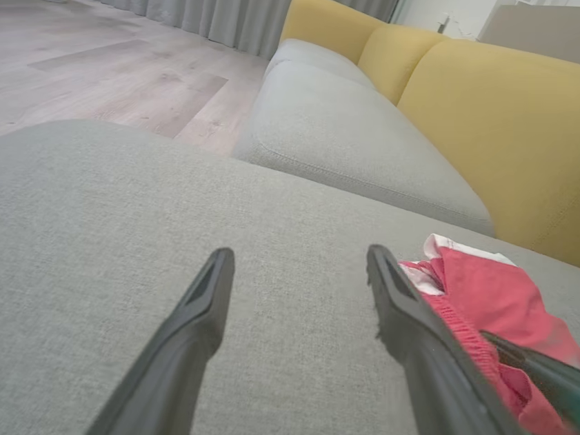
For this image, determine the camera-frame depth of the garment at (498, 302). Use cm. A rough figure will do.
Approx. 25 cm

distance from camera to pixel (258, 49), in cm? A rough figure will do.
Approx. 347 cm

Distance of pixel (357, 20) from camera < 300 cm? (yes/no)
Yes

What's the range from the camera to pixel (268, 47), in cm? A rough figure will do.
Approx. 345 cm

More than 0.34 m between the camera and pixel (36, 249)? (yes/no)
No

